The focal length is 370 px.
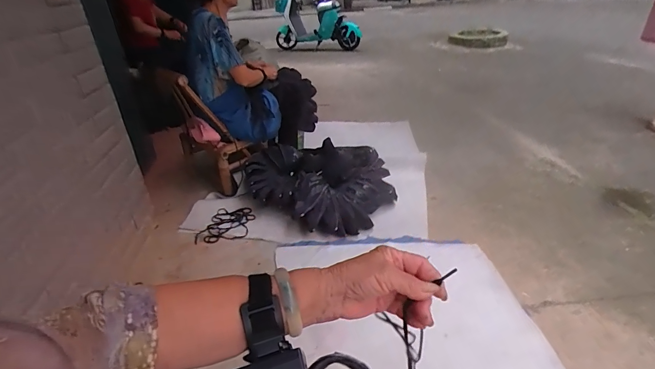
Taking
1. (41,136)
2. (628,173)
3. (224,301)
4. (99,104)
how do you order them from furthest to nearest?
(628,173) > (99,104) > (41,136) > (224,301)

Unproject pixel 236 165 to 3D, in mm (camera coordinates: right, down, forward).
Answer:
(-422, -87, 1708)

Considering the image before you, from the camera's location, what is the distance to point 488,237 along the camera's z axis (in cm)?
148.4

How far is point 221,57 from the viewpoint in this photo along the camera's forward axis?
5.186 ft

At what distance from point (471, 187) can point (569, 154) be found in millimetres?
866

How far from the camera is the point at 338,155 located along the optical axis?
61.68 inches

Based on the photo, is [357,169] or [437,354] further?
[357,169]

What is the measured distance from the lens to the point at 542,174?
189.4 centimetres

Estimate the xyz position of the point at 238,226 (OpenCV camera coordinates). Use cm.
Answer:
(-36.7, 17.2, 151.8)

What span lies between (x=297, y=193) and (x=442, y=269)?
62.0 cm

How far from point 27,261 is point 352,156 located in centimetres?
110.5

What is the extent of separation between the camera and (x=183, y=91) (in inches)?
58.23

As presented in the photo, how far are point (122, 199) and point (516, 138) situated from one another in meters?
2.072

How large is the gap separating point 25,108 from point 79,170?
241mm

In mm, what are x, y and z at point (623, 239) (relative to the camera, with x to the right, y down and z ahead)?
(1192, 222, 1478)

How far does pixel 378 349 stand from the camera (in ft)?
3.472

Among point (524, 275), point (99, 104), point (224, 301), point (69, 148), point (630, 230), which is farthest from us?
point (630, 230)

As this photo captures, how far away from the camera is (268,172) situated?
64.36 inches

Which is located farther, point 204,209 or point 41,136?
point 204,209

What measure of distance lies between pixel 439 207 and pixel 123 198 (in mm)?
1272

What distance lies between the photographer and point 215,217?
1589 mm

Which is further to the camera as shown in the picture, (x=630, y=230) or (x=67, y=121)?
(x=630, y=230)

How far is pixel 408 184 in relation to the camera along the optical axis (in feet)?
6.009
